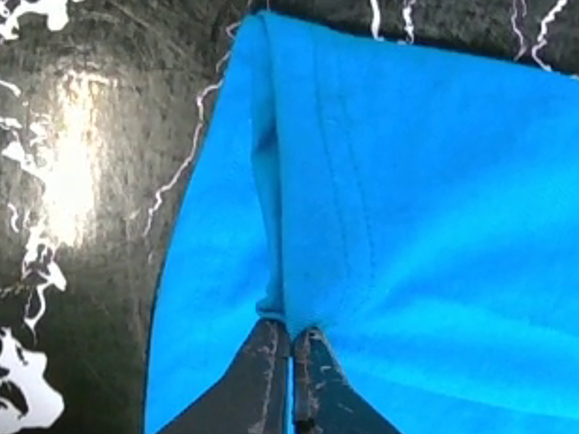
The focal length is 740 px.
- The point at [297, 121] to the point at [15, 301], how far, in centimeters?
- approximately 11.3 centimeters
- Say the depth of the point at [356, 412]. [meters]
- approximately 0.094 meters
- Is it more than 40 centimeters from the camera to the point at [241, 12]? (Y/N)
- N
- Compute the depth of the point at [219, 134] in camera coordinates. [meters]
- approximately 0.232 meters
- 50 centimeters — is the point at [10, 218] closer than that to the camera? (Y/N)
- Y
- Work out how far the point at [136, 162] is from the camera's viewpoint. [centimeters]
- approximately 23.5 centimeters
